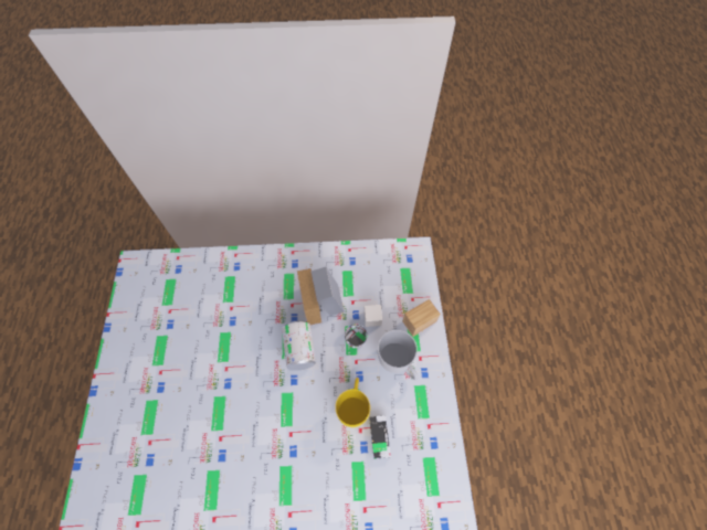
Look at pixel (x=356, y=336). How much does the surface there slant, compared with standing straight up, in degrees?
Approximately 89°.
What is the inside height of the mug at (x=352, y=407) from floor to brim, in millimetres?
Approximately 67 mm.
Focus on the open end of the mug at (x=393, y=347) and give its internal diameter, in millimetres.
Approximately 93 mm.
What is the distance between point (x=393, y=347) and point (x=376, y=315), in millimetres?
Approximately 97 mm.
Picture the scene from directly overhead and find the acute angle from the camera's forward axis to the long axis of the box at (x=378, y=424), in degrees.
Approximately 6°.
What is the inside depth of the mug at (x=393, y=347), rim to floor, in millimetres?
Approximately 79 mm.
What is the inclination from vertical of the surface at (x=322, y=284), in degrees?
Approximately 77°.
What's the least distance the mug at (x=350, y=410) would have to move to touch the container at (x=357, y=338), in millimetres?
Approximately 84 mm.
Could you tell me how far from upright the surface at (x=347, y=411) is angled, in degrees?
Approximately 90°.
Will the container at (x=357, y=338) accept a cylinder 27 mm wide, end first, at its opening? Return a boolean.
True
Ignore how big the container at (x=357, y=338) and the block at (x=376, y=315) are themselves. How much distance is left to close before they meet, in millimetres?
Approximately 11 mm.
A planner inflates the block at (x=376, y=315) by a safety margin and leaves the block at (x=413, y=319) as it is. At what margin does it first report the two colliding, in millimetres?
Approximately 57 mm.
